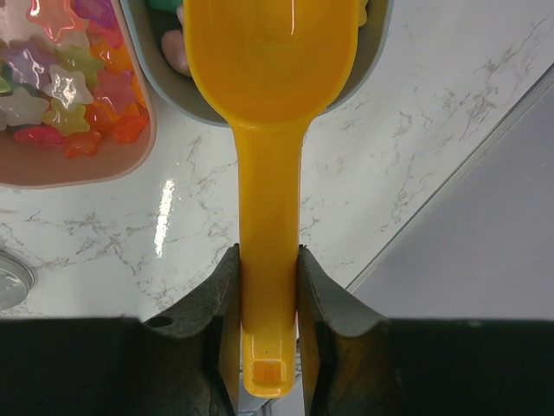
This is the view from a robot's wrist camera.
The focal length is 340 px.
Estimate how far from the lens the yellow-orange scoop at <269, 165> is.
approximately 10.6 centimetres
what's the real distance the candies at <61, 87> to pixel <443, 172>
approximately 26.5 centimetres
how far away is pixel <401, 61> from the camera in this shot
approximately 19.6 centimetres
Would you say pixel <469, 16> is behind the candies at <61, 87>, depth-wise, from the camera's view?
yes
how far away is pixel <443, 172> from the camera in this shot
approximately 27.2 centimetres
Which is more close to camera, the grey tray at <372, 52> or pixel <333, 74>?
pixel <333, 74>
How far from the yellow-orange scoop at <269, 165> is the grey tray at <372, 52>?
approximately 8.3 centimetres
